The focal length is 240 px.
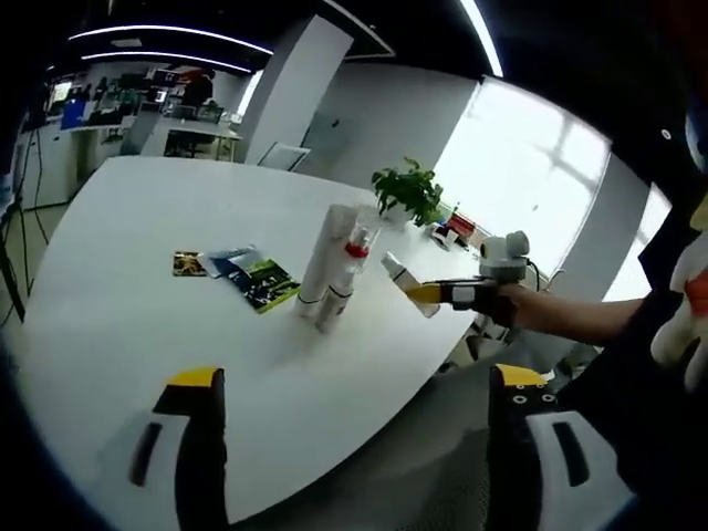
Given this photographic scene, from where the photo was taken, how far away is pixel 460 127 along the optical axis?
7.271 ft

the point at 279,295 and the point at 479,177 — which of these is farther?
the point at 479,177

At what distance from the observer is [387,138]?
107.92 inches

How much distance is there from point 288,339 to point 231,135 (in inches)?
100.04

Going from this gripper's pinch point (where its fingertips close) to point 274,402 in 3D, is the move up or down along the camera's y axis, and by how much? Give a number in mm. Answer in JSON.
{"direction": "down", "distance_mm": 108}

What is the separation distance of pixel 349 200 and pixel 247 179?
546 millimetres

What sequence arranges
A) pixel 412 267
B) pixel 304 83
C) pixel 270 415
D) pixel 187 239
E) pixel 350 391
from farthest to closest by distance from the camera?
pixel 304 83 > pixel 412 267 > pixel 187 239 > pixel 350 391 > pixel 270 415

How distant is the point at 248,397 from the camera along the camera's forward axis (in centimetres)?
21.2

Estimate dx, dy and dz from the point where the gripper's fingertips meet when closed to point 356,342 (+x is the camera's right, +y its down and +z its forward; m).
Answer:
(-0.001, 0.077, 0.246)

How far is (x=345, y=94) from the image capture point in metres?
3.007

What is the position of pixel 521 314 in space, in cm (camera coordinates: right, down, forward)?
(23.9, 7.3, 27.6)

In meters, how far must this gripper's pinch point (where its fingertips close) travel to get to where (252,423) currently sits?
0.174

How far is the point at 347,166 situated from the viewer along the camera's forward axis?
314.2cm

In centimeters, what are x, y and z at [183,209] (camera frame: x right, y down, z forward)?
(-43.6, -13.7, 44.7)

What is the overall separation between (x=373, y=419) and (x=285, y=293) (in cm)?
24.9

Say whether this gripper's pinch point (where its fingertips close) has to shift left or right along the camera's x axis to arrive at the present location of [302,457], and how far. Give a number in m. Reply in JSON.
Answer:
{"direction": "left", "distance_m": 0.056}

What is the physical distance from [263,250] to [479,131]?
271.7 cm

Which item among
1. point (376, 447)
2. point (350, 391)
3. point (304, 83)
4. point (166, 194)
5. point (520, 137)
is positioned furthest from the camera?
point (304, 83)

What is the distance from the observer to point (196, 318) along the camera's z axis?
260mm

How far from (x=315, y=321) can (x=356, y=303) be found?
117mm

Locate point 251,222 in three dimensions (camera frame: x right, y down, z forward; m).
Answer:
(-0.272, -0.107, 0.545)

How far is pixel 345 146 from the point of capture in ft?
10.245

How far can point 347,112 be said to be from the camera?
3.019 metres

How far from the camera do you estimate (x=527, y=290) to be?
280mm

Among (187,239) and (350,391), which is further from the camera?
(187,239)

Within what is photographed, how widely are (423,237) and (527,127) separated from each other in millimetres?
2100

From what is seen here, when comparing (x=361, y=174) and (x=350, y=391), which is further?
(x=361, y=174)
